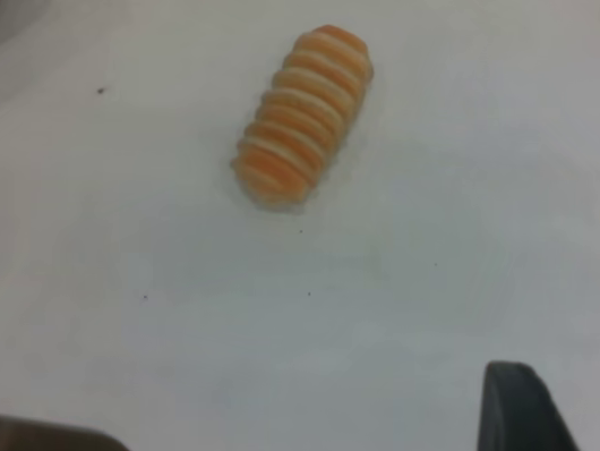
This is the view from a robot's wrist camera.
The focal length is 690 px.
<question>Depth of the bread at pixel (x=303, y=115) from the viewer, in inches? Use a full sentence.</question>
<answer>The distance from the camera to the bread at pixel (x=303, y=115) is 18.1 inches.</answer>
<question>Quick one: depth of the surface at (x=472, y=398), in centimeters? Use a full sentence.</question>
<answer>The z-distance from the camera to the surface at (x=472, y=398) is 41.6 centimeters.</answer>
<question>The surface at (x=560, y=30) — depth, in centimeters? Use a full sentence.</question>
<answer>The surface at (x=560, y=30) is at a depth of 54.5 centimeters.</answer>
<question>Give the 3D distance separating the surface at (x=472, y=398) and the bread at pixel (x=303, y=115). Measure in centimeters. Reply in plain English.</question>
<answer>Straight-line distance, the surface at (x=472, y=398) to the bread at pixel (x=303, y=115): 21.0 centimeters.</answer>
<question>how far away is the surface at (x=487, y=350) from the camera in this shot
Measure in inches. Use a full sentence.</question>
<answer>From the viewpoint of this photo, the surface at (x=487, y=350) is 16.9 inches away.</answer>
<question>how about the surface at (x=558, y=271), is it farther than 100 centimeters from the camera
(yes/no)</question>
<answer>No.</answer>
